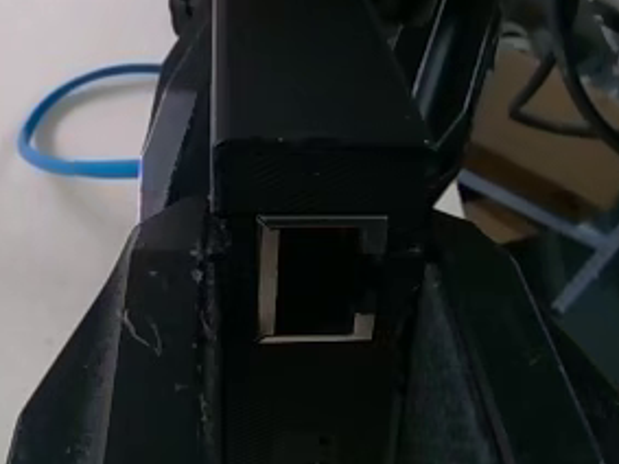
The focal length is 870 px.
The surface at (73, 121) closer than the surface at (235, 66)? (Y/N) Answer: N
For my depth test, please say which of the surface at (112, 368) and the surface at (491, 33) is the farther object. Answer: surface at (491, 33)
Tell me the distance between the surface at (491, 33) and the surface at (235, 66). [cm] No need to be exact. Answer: 10
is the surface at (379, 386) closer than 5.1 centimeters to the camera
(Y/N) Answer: N
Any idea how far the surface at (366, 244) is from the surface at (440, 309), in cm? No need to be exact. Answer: 1
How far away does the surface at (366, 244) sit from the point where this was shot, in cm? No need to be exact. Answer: 8
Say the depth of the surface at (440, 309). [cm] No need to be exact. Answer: 8
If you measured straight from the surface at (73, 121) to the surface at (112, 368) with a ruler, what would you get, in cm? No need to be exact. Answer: 33
